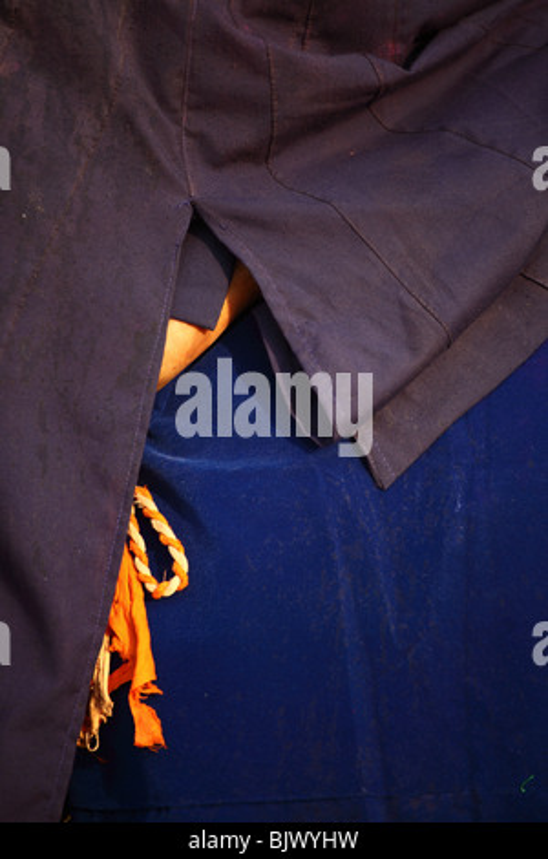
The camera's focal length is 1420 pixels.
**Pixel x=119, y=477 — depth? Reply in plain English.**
Relative to the camera, pixel x=119, y=477 sits at a depth of 40.0 inches.

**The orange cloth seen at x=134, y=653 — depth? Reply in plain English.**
Relative to the camera, the orange cloth seen at x=134, y=653 sits at a depth of 41.2 inches.

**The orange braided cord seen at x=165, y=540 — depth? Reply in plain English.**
Relative to the camera, the orange braided cord seen at x=165, y=540 sits at a depth of 42.1 inches.

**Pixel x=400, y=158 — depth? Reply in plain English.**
Relative to the camera, pixel x=400, y=158 sits at a depth of 44.3 inches.

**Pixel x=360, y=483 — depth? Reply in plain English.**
Relative to the camera, pixel x=360, y=483 sits at a depth of 42.7 inches.

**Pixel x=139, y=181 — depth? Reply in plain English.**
Relative to the camera, pixel x=139, y=181 sits at a depth of 41.2 inches.

